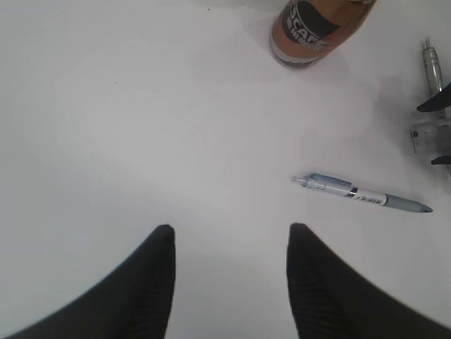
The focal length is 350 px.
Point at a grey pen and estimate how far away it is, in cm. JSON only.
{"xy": [317, 181], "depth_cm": 31.3}
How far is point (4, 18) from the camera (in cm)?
27.9
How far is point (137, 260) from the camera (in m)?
0.092
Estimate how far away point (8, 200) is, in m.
0.268
